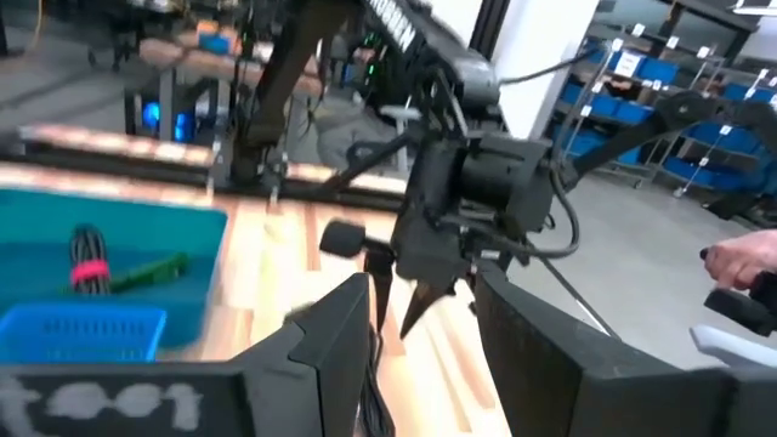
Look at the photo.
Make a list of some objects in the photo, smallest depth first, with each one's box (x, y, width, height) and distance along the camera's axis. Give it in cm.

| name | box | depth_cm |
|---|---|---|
| blue plastic basket | [0, 303, 166, 61] | 32.5 |
| black cable bundle | [70, 225, 40, 70] | 41.2 |
| blue storage bin | [0, 189, 227, 159] | 46.4 |
| blue storage bin | [636, 57, 43, 27] | 471.0 |
| metal shelving rack | [660, 68, 117, 130] | 483.5 |
| blue storage bin | [664, 157, 81, 34] | 486.7 |

